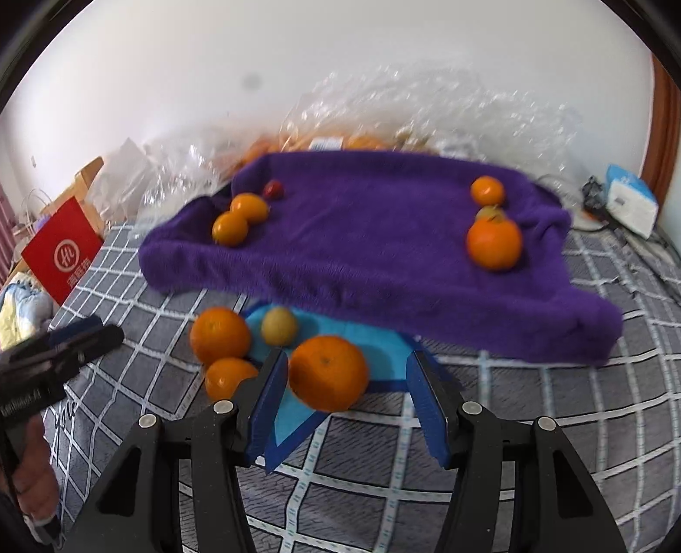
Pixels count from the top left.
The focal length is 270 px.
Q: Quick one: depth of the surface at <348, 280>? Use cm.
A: Around 14.7 cm.
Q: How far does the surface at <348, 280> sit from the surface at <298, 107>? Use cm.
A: Around 34.8 cm.
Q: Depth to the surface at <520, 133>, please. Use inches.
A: Around 10.7 in.
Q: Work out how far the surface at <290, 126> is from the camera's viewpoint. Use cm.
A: Around 37.2 cm.
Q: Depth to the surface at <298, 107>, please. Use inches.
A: Around 14.0 in.
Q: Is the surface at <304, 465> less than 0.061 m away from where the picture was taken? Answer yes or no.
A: No.
